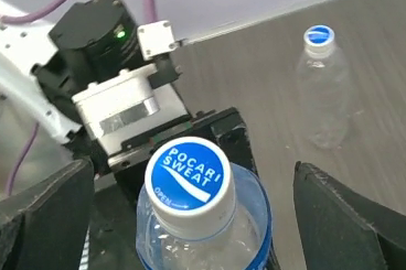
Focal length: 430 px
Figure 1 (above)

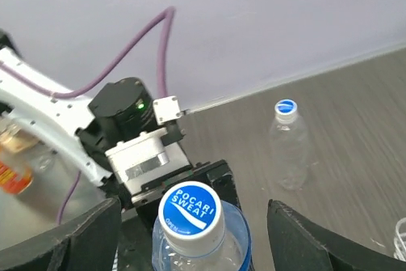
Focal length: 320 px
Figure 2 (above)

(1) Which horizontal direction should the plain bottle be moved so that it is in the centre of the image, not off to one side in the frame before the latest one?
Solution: left
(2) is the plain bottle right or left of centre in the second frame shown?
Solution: right
